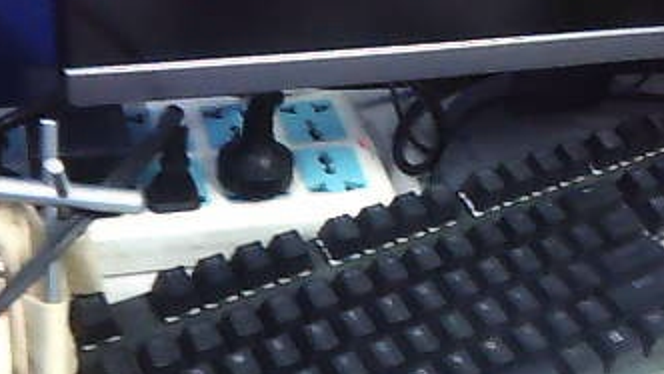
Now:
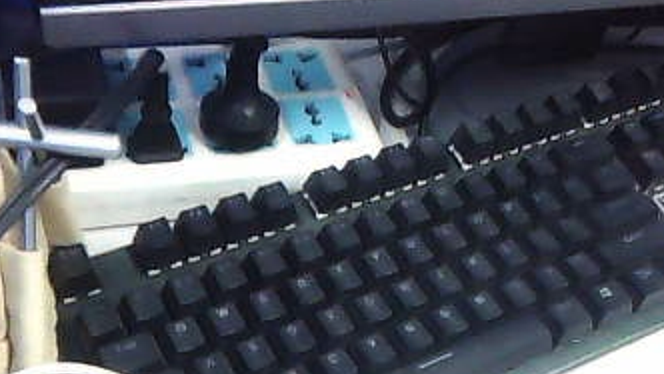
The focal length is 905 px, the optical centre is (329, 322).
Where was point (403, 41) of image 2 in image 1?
[413, 90]
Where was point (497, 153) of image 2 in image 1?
[507, 200]
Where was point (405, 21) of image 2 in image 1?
[418, 76]
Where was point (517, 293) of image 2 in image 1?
[528, 338]
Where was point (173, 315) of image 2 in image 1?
[189, 361]
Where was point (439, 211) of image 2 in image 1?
[450, 257]
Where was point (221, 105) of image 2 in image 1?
[237, 155]
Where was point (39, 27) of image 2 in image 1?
[63, 86]
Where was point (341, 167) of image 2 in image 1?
[354, 214]
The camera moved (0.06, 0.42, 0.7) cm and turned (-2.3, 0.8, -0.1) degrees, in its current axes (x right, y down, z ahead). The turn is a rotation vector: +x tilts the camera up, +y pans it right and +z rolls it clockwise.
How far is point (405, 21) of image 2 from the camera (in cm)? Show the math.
In image 1: (418, 76)
Lens distortion: small
With the camera's turn undone = (418, 76) rotated by (2.3, -0.8, 0.1) degrees = (407, 37)
Parallax in y = 37 - 21 = 16 px
Pixels from centre = 37 - 322 = -285 px
Depth = (focal length × move down - pixels from centre × move ahead) / parallax = (905 × 0.42 - (-285) × 0.7) / 16 = (380.1 - (-199.5)) / 16 = 579.6 / 16 = 36.2 cm
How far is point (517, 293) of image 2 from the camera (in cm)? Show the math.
In image 1: (528, 338)
Lens distortion: small
With the camera's turn undone = (528, 338) rotated by (2.3, -0.8, 0.1) degrees = (515, 302)
Parallax in y = 302 - 293 = 9 px, too small to triangulate
Estimated depth ≈ 41.0 cm
